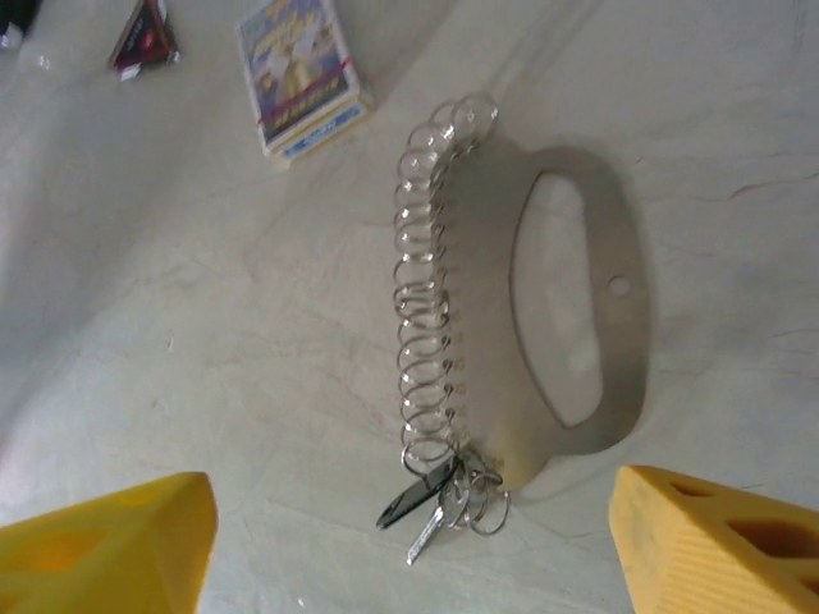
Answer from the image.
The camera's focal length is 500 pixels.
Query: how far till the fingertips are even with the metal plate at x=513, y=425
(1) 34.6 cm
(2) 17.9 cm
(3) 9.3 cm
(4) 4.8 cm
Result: (3) 9.3 cm
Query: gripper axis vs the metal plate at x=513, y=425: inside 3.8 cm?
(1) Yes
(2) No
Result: (2) No
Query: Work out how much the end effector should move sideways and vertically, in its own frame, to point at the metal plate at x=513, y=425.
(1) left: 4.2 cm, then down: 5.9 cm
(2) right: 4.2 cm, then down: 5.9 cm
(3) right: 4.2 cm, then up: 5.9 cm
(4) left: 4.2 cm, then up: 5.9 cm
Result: (2) right: 4.2 cm, then down: 5.9 cm
